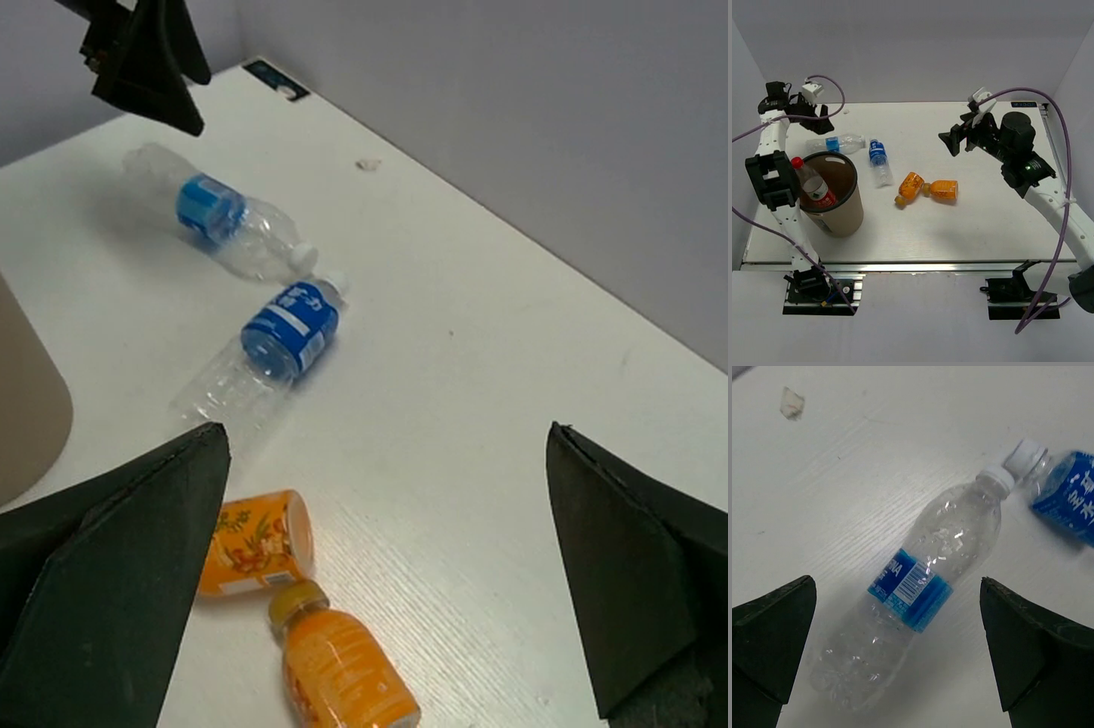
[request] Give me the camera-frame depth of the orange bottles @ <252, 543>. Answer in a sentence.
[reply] In this image, the depth of the orange bottles @ <252, 543> is roughly 40.1 centimeters.
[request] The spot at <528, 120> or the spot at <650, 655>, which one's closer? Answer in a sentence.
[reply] Of the spot at <528, 120> and the spot at <650, 655>, the one nearer the lens is the spot at <650, 655>.
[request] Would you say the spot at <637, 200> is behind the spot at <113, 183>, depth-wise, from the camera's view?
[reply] No
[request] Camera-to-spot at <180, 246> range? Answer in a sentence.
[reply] The depth of the spot at <180, 246> is 64.4 centimeters.
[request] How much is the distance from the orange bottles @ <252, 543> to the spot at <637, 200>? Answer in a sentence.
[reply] The distance from the orange bottles @ <252, 543> to the spot at <637, 200> is 44.9 centimeters.
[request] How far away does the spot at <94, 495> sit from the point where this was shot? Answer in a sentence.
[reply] From the lens, the spot at <94, 495> is about 9.8 centimeters away.
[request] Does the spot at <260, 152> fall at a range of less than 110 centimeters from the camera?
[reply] Yes
